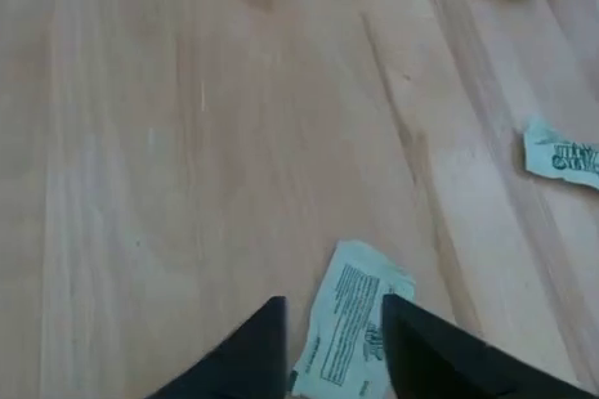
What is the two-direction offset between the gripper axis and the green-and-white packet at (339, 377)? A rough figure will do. Right 1 centimetre, down 4 centimetres.
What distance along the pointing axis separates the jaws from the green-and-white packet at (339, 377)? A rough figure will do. 2 centimetres.
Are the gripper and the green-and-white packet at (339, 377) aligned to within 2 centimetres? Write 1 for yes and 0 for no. 0
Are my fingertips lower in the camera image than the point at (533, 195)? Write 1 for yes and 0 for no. 1.
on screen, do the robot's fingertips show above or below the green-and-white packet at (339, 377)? In the shot, the robot's fingertips are above the green-and-white packet at (339, 377).
